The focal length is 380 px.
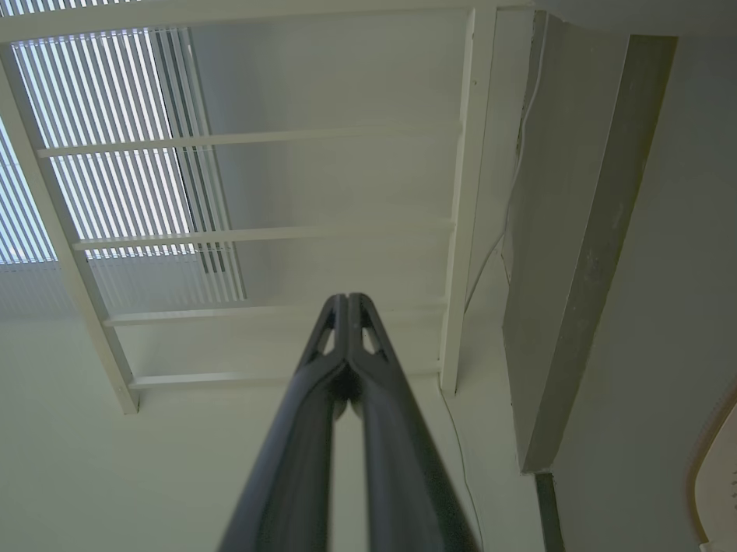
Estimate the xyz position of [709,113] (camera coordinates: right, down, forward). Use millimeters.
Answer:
(438, -210, 505)

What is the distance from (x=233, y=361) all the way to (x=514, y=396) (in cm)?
73.7

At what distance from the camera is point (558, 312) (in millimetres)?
767

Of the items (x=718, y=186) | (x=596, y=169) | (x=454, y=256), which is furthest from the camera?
(x=454, y=256)

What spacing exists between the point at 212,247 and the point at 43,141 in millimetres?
415

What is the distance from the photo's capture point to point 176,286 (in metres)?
1.035

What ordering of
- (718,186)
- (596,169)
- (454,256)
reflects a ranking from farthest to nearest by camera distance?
(454,256), (596,169), (718,186)

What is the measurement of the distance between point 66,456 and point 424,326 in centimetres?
99.8

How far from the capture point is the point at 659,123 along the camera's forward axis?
0.586m

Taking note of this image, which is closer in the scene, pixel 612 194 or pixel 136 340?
pixel 612 194

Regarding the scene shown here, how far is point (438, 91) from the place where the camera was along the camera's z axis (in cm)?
91.0

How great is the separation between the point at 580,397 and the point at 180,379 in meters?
0.943

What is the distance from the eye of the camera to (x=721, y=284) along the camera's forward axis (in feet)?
1.665

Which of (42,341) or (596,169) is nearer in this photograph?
(596,169)

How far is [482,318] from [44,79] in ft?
3.801

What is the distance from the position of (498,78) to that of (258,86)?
546mm

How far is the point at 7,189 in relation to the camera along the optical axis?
3.019 feet

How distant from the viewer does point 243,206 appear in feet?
3.260

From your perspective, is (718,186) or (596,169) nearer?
(718,186)

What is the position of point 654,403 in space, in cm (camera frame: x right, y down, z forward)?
(45.7, 20.4, 63.3)

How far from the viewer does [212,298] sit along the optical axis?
1056 mm

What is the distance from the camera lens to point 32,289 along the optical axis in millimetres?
1024

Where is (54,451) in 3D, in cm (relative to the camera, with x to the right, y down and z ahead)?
(-81.6, 46.0, 89.9)
